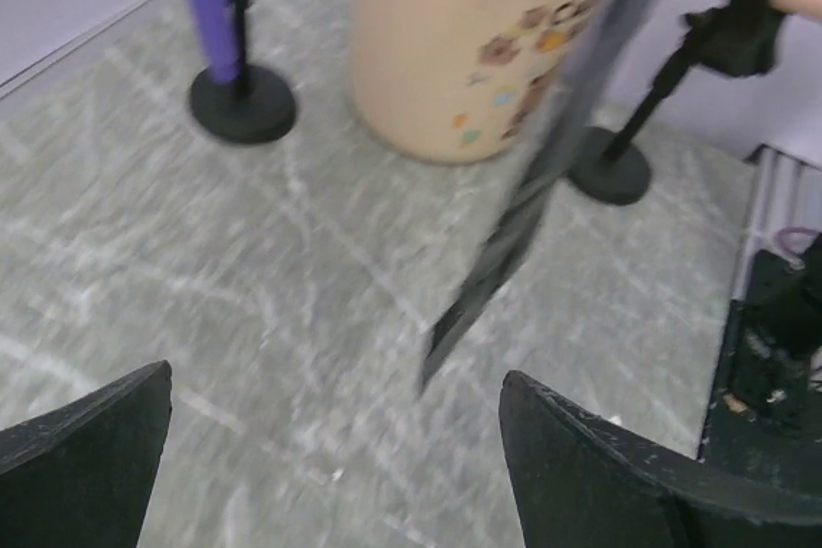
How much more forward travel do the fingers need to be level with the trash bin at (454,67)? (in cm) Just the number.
39.1

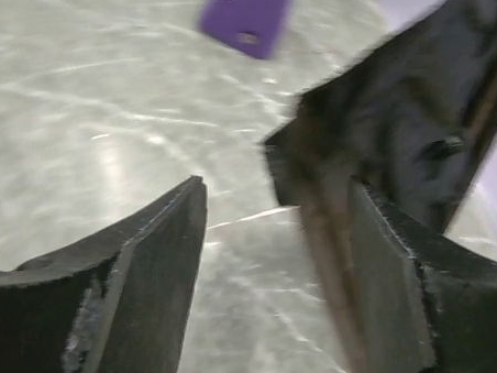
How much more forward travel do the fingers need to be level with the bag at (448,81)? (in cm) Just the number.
3.8

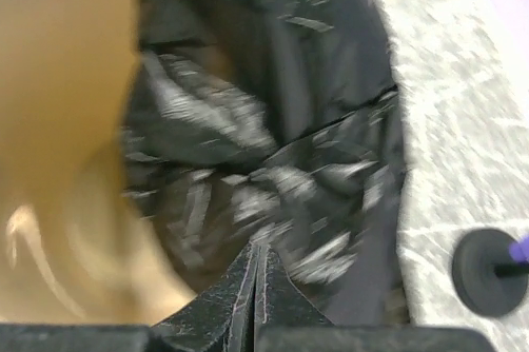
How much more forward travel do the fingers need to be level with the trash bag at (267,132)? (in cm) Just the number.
5.7

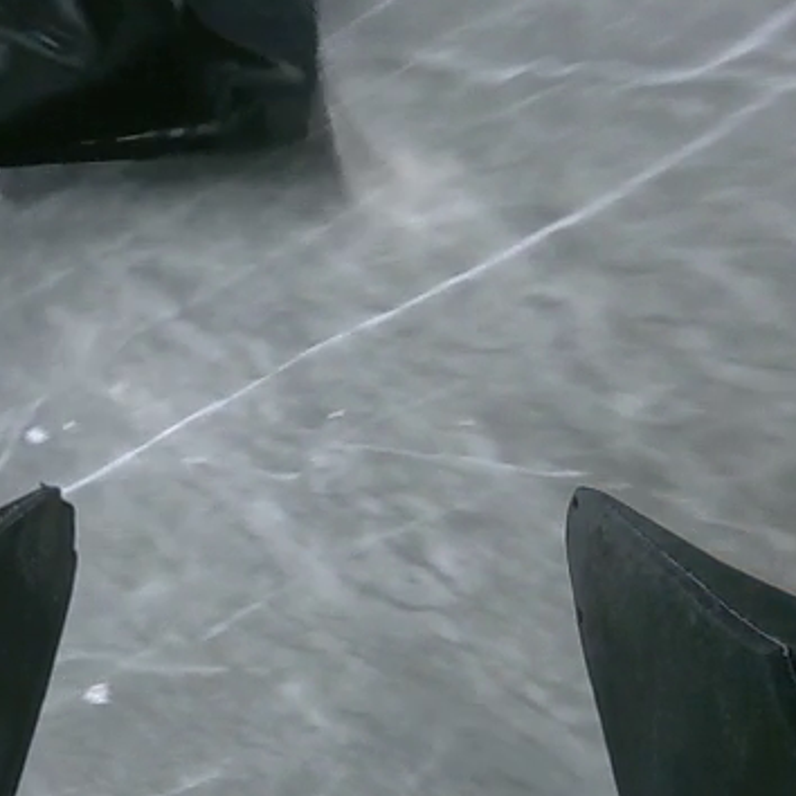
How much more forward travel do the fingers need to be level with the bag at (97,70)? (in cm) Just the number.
19.2

